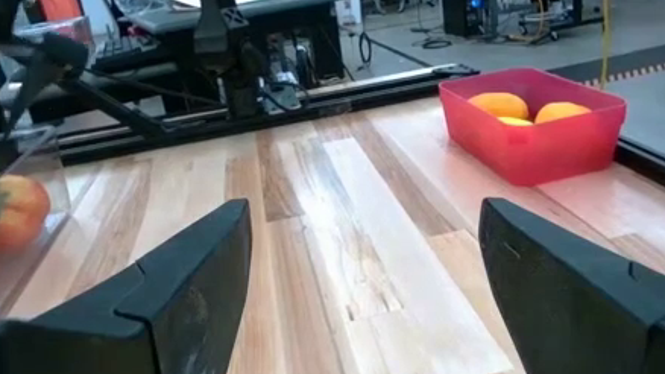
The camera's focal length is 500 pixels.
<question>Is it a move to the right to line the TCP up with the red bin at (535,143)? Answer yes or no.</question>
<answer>yes</answer>
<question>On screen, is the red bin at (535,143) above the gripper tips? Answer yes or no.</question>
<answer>yes</answer>
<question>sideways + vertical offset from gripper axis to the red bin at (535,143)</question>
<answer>right: 187 mm, down: 107 mm</answer>
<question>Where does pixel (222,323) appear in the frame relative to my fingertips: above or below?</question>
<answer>below</answer>
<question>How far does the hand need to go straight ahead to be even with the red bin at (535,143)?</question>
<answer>336 mm</answer>
